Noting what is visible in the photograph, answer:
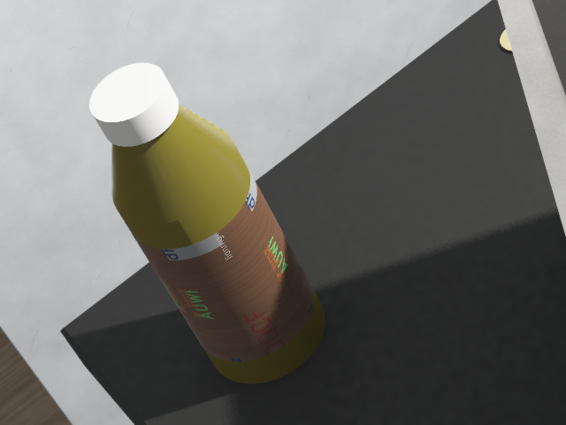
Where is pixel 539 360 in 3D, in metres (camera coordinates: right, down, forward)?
(0.098, 0.057, 0.712)

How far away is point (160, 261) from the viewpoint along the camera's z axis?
709mm

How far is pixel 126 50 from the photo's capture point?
3.807 ft

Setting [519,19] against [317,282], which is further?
[317,282]

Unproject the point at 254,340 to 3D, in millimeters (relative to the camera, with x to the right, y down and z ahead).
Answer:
(-11, 51, 736)

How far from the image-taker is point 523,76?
568mm

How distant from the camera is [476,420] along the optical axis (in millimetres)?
704

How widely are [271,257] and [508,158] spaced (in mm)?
129

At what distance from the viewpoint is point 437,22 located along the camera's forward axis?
129.0 cm

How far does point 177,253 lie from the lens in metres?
0.700

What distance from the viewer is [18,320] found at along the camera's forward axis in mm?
1217

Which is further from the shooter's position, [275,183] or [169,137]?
[275,183]

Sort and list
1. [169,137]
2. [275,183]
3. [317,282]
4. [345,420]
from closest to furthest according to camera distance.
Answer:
[169,137], [345,420], [317,282], [275,183]

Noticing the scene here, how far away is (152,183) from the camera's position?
2.238 ft

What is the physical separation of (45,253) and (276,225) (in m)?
0.498

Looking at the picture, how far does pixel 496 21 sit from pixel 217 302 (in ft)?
0.717

